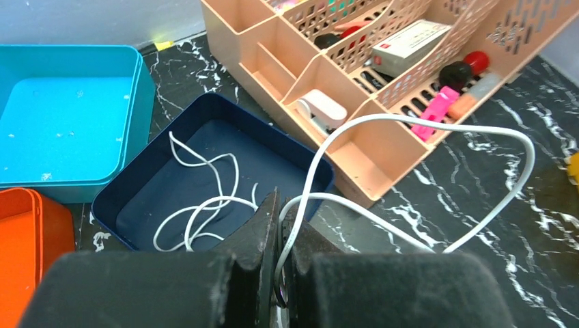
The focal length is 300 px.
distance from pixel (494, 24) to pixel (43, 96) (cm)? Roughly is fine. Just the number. 62
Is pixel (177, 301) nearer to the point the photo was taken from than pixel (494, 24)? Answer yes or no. Yes
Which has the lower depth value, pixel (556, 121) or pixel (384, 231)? pixel (384, 231)
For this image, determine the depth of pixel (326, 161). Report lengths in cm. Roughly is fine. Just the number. 31
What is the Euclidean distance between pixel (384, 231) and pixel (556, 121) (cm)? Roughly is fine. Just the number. 34
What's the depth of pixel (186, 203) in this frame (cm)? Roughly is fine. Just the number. 34
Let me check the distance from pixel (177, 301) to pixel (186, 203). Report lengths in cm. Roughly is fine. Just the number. 33
